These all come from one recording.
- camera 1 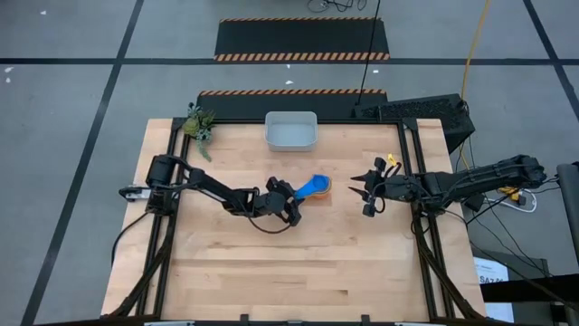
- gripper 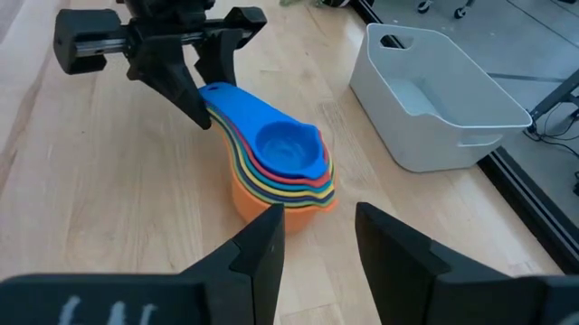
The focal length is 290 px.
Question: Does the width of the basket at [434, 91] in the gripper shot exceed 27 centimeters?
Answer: No.

